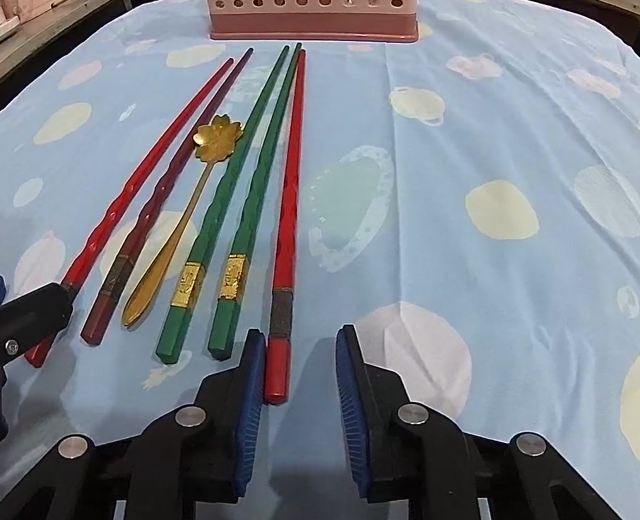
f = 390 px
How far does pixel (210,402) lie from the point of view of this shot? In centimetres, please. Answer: 8.3
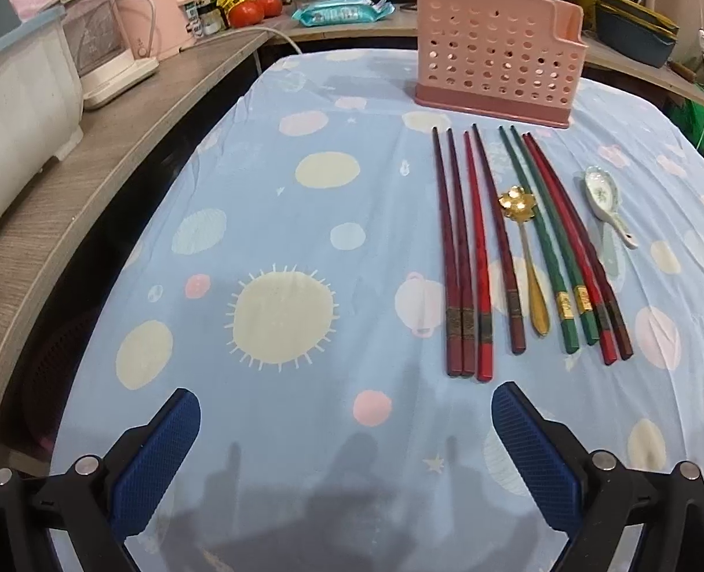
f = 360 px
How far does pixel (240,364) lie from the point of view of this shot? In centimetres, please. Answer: 18.9
